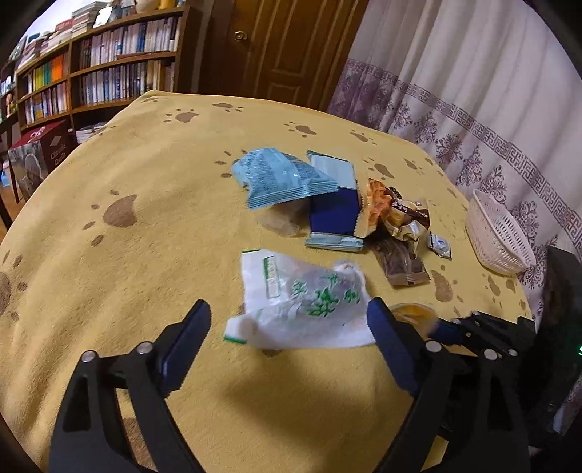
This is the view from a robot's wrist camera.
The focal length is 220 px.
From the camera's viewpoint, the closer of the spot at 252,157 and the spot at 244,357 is the spot at 244,357.
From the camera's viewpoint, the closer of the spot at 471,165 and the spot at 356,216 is the spot at 356,216.
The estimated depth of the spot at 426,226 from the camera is 20.6 centimetres.
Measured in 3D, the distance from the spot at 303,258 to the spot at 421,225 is 13.0 centimetres.
